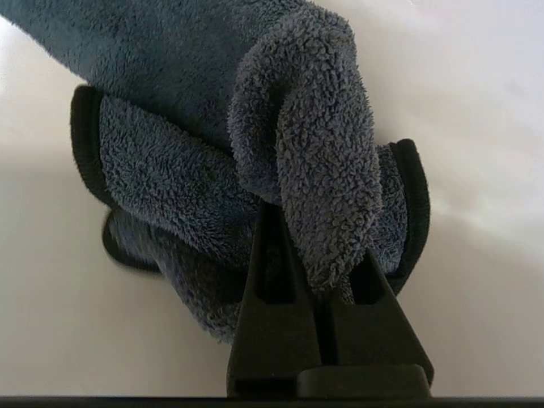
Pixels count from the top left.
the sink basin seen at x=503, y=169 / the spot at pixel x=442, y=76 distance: 5 centimeters.
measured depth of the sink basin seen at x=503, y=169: 17 centimeters.
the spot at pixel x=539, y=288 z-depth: 17 centimeters.
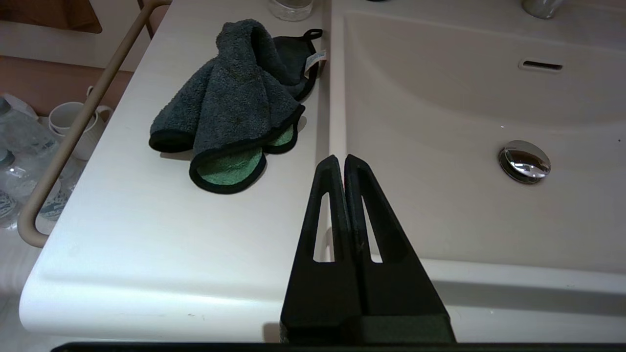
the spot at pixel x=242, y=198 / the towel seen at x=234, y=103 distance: 9 centimeters.
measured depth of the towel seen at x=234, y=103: 30 centimeters.
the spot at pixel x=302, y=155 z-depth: 35 centimeters.
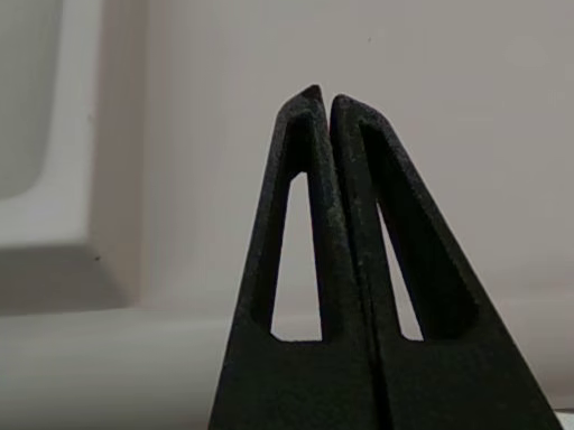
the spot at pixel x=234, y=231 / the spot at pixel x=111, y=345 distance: 6 centimeters.
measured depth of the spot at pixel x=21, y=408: 24 centimeters.
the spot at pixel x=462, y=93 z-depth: 29 centimeters.
